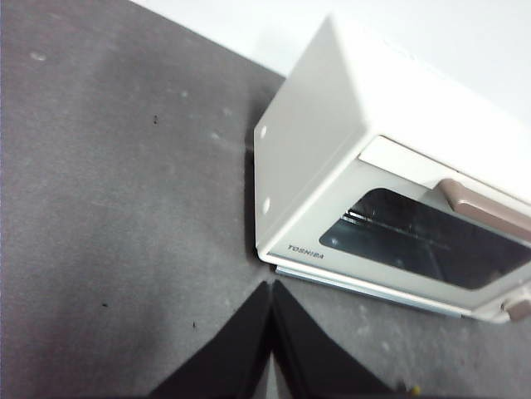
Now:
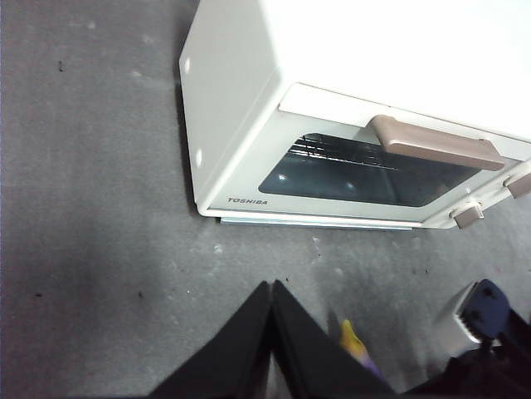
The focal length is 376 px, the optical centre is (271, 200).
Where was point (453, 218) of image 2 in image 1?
[505, 309]
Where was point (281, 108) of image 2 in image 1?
[361, 157]
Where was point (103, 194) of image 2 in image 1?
[174, 227]
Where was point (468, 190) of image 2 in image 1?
[520, 282]
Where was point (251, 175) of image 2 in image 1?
[315, 225]
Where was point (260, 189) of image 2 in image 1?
[320, 240]
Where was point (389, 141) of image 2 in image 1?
[458, 201]
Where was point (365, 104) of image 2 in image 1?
[436, 165]
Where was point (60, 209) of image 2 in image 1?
[137, 232]
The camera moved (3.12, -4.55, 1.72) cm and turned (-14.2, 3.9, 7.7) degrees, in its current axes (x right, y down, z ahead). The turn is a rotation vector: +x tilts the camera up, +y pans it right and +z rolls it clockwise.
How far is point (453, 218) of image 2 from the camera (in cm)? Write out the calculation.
Same point in image 1: (505, 309)
Lens distortion: small
Without the rotation = (505, 309) rotated by (14.2, -3.9, -7.7) degrees = (470, 183)
Disparity in y = 183 − 218 = -35 px
Pixels from centre = 183 − 200 = -17 px
Depth = (focal length × move down − pixels from centre × move ahead) ÷ disparity = (376 × (-4.55) − (-17) × 1.72) ÷ (-35) = (-1710.8 − (-29.24)) ÷ (-35) = -1681.56 ÷ (-35) = 48.0 cm
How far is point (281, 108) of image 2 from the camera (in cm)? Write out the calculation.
Same point in image 1: (361, 157)
Lens distortion: small
Without the rotation = (361, 157) rotated by (14.2, -3.9, -7.7) degrees = (326, 48)
Disparity in y = 48 − 108 = -60 px
Pixels from centre = 48 − 200 = -152 px
Depth = (focal length × move down − pixels from centre × move ahead) ÷ disparity = (376 × (-4.55) − (-152) × 1.72) ÷ (-60) = (-1710.8 − (-261.44)) ÷ (-60) = -1449.36 ÷ (-60) = 24.2 cm
